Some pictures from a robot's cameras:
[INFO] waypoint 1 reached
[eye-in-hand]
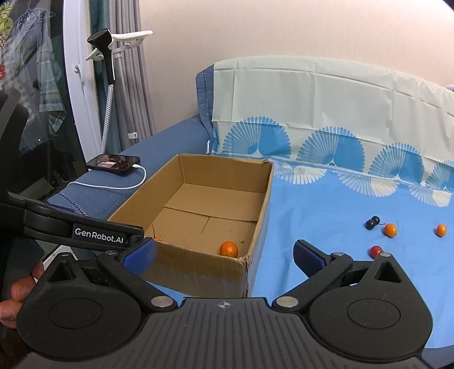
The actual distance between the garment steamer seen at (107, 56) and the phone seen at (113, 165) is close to 58.8 centimeters.
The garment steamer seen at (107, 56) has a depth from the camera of 68.6 centimeters.
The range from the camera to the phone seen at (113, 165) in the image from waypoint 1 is 49.9 centimeters.
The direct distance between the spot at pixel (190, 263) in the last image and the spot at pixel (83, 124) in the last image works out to 115.2 centimeters.
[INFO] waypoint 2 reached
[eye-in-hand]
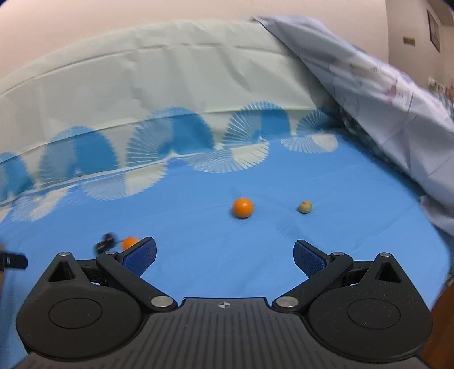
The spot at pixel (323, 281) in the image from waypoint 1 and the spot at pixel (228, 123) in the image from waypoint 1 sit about 82.1 centimeters from each other.
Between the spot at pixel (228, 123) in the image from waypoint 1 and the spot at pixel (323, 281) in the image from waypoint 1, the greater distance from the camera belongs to the spot at pixel (228, 123) in the image from waypoint 1.
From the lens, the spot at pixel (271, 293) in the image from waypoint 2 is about 26.6 centimeters away.
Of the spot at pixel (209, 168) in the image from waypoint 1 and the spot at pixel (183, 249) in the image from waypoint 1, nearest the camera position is the spot at pixel (183, 249) in the image from waypoint 1.
